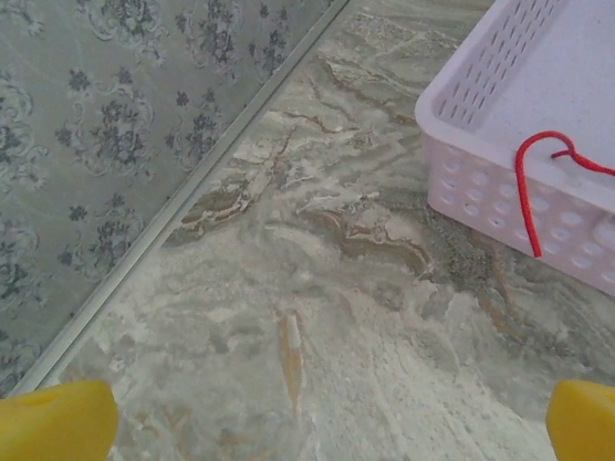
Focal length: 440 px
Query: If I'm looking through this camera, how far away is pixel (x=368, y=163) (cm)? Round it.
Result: 29 centimetres from the camera.
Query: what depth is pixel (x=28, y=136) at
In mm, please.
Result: Close to 251 millimetres.
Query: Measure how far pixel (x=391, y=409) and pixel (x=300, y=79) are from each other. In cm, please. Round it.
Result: Roughly 25 centimetres in a straight line.
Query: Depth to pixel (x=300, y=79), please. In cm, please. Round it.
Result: It's about 35 centimetres away.
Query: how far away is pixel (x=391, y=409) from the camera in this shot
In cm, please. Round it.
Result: 21 centimetres.
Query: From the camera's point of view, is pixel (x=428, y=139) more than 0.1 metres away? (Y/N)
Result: Y
